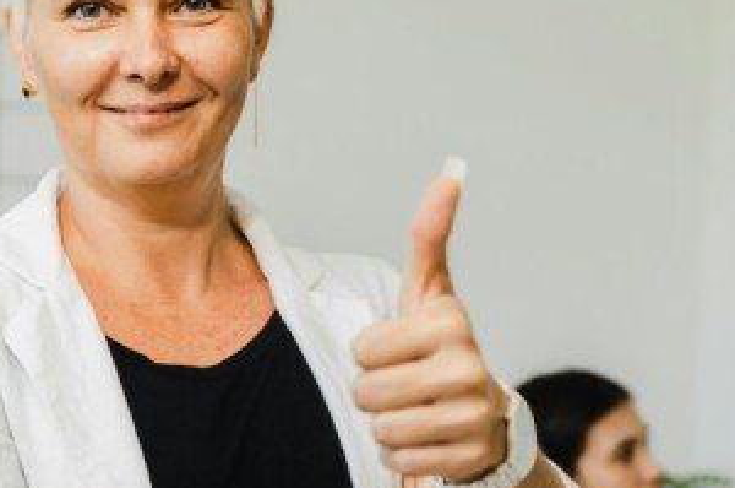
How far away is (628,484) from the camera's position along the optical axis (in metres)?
3.20

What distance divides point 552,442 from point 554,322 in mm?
1740

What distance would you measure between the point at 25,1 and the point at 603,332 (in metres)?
3.89

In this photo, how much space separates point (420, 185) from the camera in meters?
4.72

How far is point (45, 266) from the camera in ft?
4.38

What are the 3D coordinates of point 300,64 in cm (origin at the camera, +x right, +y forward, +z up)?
(-17, 459, 44)

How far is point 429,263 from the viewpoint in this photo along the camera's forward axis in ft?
3.41

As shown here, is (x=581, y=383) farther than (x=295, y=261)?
Yes

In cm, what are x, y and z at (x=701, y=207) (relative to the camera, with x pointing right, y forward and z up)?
(96, 527, 11)

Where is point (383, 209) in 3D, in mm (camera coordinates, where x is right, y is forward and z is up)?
(40, 4678, 86)

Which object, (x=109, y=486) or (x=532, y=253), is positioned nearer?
(x=109, y=486)

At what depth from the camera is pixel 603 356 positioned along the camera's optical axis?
5093mm

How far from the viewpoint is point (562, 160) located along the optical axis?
5023mm

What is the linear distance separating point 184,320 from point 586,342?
3.77 meters

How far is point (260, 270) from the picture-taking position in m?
1.45

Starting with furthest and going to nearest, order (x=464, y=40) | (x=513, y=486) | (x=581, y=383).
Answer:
(x=464, y=40) > (x=581, y=383) > (x=513, y=486)

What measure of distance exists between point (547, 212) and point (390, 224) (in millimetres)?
530

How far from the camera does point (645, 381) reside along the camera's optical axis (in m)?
5.17

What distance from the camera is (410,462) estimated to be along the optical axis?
1.00m

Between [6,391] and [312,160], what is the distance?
3.34 metres

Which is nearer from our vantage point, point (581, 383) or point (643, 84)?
point (581, 383)

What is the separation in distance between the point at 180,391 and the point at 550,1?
3.83m

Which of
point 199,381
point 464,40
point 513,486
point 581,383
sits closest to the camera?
point 513,486
